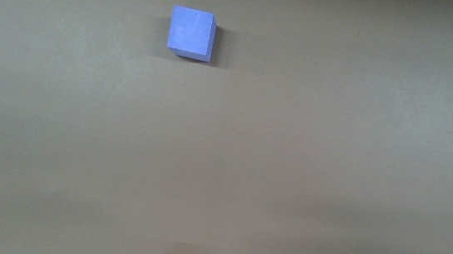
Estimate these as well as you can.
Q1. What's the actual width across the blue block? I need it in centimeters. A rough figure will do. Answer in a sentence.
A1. The real-world width of the blue block is close to 6 centimeters.

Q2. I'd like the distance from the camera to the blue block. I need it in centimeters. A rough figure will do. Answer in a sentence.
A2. The depth of the blue block is 48 centimeters.

